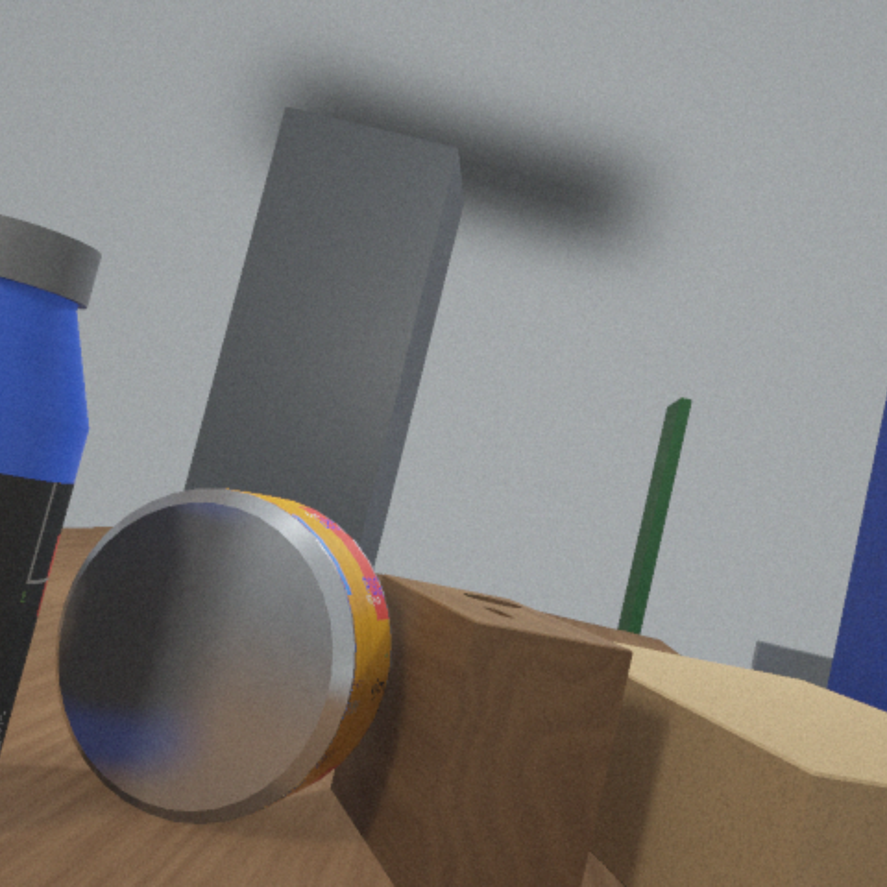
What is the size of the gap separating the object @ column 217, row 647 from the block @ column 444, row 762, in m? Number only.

0.004

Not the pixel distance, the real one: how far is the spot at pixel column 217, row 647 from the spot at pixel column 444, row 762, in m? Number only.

0.065

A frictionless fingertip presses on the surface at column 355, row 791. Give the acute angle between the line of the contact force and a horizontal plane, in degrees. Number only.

0

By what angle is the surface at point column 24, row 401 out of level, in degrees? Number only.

70

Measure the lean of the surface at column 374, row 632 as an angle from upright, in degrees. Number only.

21

